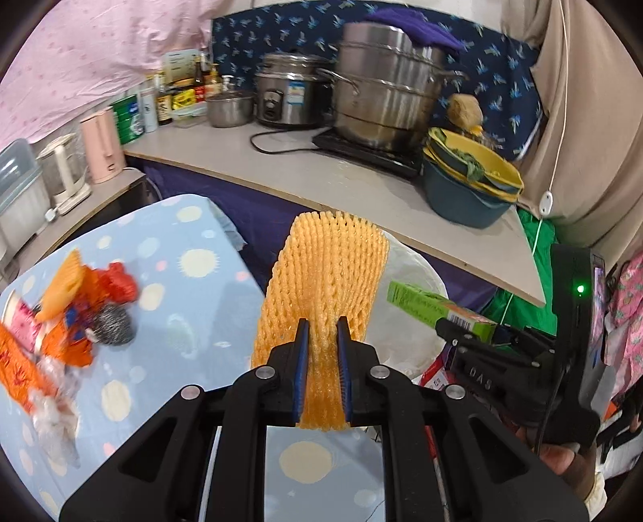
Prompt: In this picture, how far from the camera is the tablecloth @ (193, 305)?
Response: Approx. 0.303 metres

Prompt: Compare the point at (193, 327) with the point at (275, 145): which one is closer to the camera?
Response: The point at (193, 327)

